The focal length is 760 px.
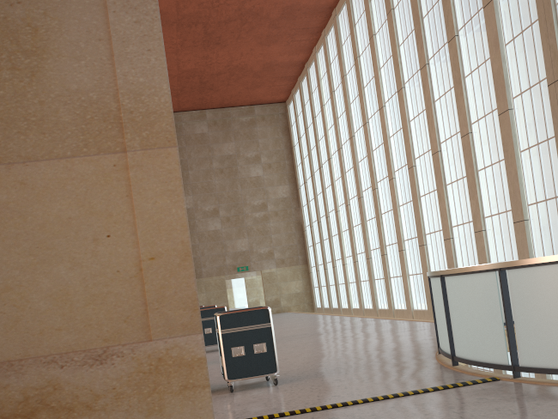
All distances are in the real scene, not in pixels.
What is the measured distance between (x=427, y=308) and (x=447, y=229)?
4987mm

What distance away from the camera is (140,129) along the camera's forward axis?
334 inches

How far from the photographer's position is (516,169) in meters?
23.6

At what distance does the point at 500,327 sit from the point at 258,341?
495 cm

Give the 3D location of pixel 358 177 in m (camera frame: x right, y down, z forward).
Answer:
(4.52, -1.81, 43.29)

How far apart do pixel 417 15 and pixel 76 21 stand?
2438cm

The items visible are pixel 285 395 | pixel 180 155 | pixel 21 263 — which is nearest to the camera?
pixel 21 263

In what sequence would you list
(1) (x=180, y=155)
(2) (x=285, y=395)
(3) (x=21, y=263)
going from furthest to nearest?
(1) (x=180, y=155)
(2) (x=285, y=395)
(3) (x=21, y=263)

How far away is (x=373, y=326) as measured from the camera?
2797cm

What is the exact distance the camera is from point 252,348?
14.4 meters

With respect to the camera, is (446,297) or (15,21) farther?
(446,297)

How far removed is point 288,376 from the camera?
15693 mm

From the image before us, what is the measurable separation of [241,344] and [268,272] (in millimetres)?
48284

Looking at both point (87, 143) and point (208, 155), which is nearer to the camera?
point (87, 143)

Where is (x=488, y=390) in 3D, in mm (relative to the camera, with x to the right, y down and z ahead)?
(2966, 2548, 10424)

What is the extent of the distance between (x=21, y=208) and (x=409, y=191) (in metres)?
27.9

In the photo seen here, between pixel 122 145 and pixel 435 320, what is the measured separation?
9269 millimetres

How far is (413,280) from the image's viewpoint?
1399 inches

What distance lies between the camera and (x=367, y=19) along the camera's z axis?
3798 cm

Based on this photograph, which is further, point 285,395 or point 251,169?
point 251,169

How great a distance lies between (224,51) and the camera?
163 ft

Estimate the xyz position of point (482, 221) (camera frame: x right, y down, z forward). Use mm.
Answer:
(7198, 433, 26635)

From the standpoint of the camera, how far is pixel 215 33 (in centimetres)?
4616
